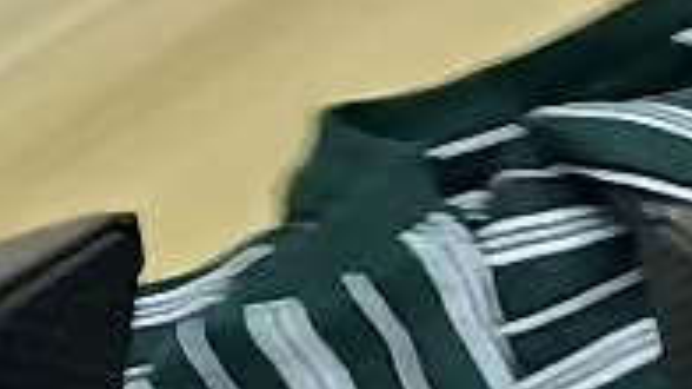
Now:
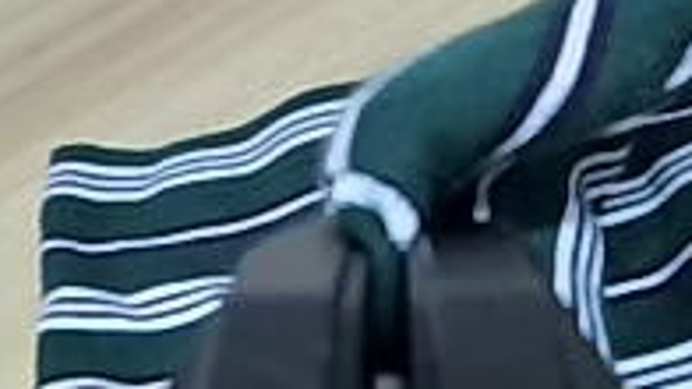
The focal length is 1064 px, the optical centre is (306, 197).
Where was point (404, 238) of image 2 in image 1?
moved
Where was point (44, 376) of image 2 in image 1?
out of view
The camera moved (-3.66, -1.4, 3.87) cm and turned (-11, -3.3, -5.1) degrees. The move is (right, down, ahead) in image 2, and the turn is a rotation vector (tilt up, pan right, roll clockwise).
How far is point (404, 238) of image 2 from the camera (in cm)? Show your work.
Match in image 1: it moved, so can't triangulate
Depth by eye ≈ 8.5 cm
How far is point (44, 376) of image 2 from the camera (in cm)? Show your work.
Match in image 1: out of view, so can't triangulate
Depth by eye ≈ 20.0 cm
